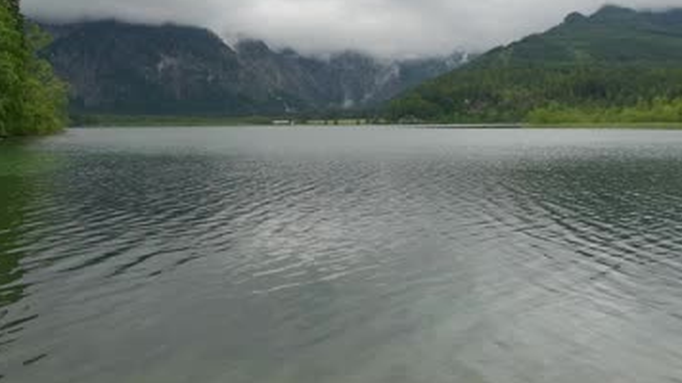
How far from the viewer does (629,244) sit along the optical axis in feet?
105

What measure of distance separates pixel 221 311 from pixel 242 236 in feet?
44.1

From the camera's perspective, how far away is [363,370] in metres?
16.1

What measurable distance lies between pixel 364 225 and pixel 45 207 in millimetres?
21004

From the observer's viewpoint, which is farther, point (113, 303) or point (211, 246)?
point (211, 246)

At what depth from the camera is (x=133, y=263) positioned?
91.6 feet

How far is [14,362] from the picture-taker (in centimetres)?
1662

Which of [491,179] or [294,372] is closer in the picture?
[294,372]

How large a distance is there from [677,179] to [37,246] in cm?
5584

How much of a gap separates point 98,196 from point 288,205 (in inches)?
585

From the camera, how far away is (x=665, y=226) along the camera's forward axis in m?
36.4

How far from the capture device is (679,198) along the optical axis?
48.3 m

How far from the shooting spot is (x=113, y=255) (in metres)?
29.3

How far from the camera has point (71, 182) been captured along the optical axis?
5760cm

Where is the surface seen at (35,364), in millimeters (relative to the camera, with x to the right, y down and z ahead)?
(-7449, 4191, 16488)

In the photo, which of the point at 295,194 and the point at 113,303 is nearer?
the point at 113,303

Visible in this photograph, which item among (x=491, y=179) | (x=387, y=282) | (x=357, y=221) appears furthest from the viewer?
(x=491, y=179)

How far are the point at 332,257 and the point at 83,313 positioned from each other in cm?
1152

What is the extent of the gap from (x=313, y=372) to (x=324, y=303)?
6.27 meters

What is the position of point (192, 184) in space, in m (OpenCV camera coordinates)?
(-13.49, -0.70, 59.64)

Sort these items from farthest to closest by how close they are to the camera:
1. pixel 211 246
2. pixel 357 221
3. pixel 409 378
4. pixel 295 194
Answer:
pixel 295 194
pixel 357 221
pixel 211 246
pixel 409 378

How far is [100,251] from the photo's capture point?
30024 millimetres

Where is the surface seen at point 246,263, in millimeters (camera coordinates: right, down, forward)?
(-4056, 3033, 28345)
